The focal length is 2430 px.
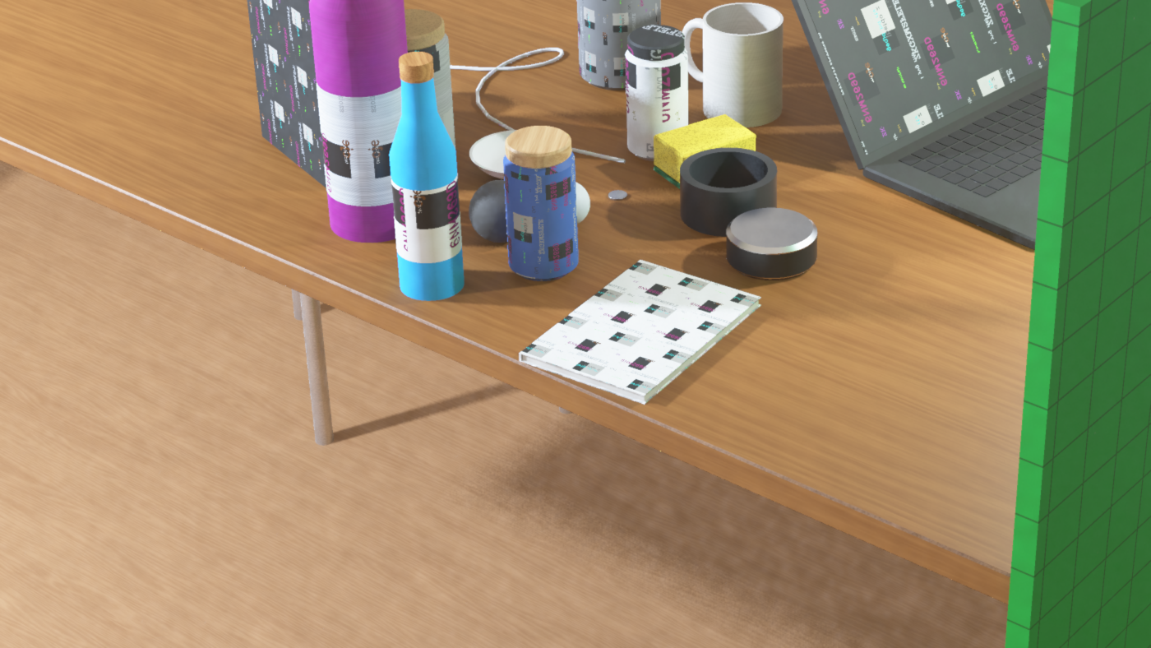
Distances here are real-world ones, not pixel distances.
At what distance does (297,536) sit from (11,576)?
407mm

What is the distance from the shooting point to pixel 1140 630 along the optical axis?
6.693 ft

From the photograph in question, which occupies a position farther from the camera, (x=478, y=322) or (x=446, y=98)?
(x=446, y=98)

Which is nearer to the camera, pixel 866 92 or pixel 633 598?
pixel 866 92

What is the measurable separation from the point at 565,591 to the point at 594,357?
51.10 inches

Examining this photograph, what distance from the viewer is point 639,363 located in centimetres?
211.8

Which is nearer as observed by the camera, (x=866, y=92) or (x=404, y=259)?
(x=404, y=259)

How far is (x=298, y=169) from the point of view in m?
2.473

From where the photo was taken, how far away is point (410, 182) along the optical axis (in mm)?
2179

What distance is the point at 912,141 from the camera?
96.64 inches

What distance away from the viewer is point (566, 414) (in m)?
3.763

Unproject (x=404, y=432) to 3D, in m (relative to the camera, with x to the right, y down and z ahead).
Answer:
(-0.264, 0.166, 3.736)

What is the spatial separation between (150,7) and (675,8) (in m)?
0.613

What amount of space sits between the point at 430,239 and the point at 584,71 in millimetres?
473

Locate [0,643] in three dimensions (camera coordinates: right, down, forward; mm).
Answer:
(-787, 437, 3323)

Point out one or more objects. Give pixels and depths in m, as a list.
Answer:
- jar [654,85]: 2.413 m

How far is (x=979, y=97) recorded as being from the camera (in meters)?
2.516

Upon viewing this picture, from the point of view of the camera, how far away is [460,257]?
7.355 feet
